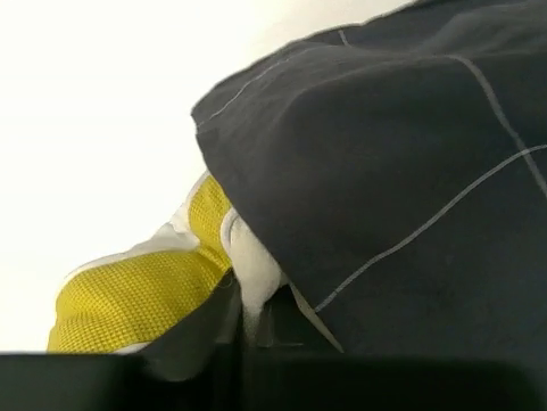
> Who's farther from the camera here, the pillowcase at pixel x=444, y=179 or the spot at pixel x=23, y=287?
The spot at pixel x=23, y=287.
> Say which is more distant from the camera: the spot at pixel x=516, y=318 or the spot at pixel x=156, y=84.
The spot at pixel x=156, y=84.
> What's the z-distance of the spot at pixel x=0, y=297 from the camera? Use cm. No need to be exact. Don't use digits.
Twenty-seven centimetres.
